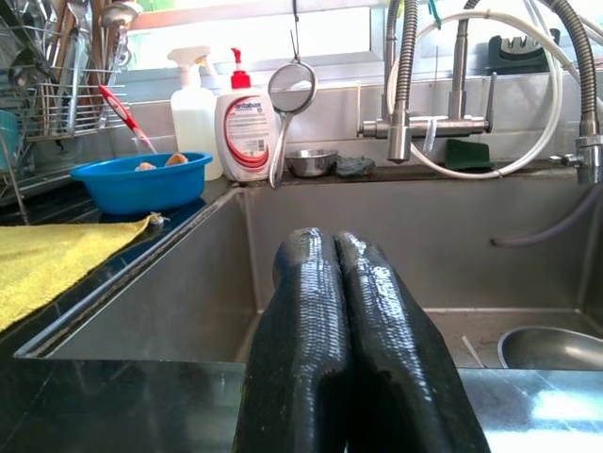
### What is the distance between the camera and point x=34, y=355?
Close to 7.8 in.

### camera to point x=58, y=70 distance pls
18.5 in from the camera.

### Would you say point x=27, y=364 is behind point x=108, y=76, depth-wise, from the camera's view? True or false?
False.

